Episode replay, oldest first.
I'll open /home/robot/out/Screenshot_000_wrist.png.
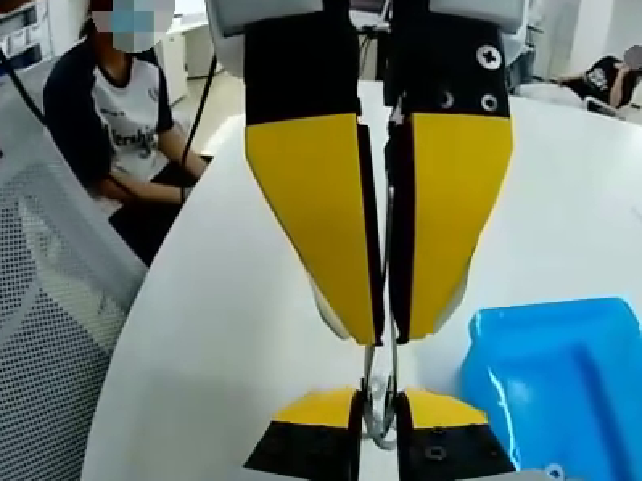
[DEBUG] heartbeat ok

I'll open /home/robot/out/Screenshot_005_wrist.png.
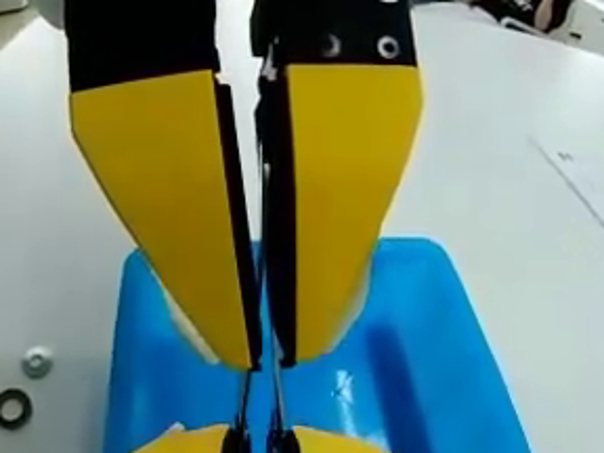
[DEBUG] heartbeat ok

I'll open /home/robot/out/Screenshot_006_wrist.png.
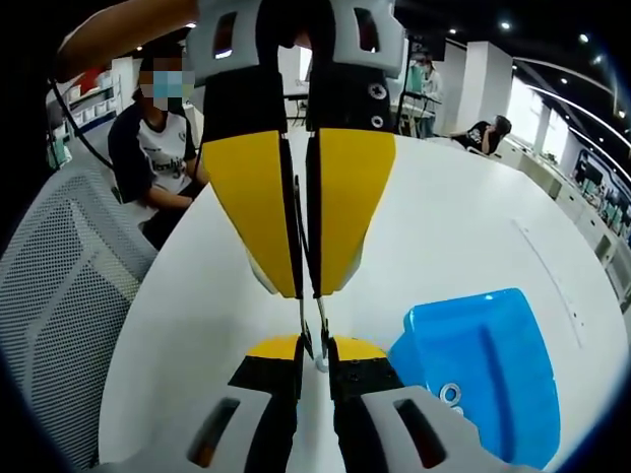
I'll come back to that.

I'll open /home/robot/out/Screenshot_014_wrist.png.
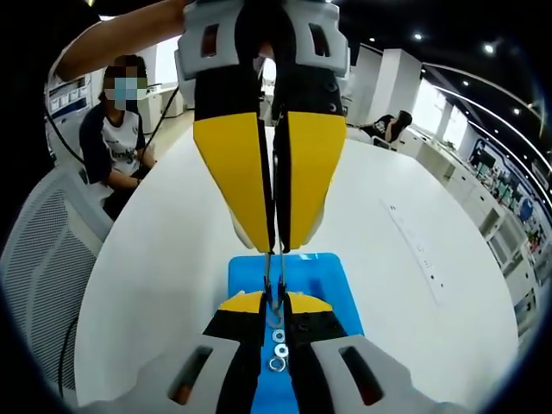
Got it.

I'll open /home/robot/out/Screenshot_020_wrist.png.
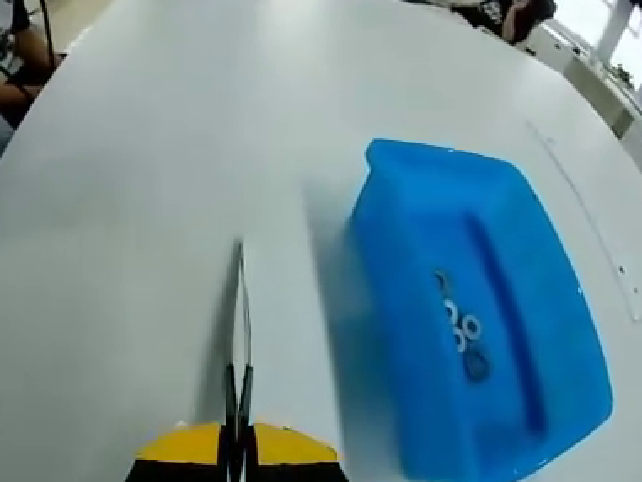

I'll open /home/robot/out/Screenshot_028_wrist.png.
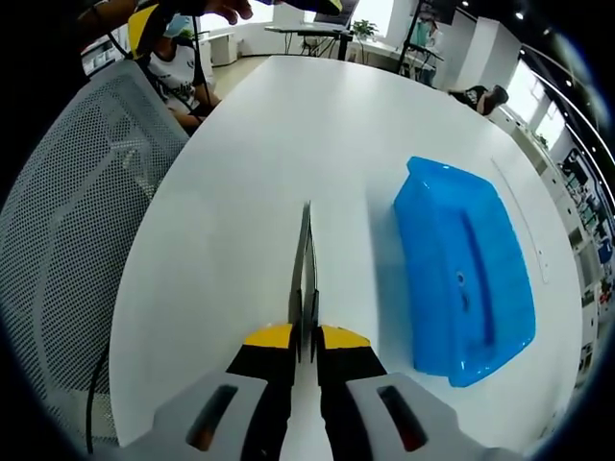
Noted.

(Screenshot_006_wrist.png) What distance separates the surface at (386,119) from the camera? It's 5.0 centimeters away.
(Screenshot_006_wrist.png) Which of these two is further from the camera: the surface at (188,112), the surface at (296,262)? Looks like the surface at (188,112).
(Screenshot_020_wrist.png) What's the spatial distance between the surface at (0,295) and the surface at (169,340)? Close to 9.8 centimeters.
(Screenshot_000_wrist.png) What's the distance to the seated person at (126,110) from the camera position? Roughly 67.3 centimeters from the viewpoint.
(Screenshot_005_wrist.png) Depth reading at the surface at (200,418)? I'd estimate 15.7 centimeters.
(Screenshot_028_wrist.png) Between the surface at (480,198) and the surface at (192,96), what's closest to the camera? Pretty sure it's the surface at (480,198).
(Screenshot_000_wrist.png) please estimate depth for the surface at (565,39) The camera is 293.8 centimeters from the surface at (565,39).
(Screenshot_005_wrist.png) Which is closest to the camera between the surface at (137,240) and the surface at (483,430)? The surface at (137,240) is closer to the camera.
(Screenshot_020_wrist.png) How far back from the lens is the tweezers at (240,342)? It's 15.4 centimeters away.
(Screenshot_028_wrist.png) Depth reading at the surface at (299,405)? That's 9.6 centimeters.
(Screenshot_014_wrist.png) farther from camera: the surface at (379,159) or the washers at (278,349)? The surface at (379,159) is the more distant one.
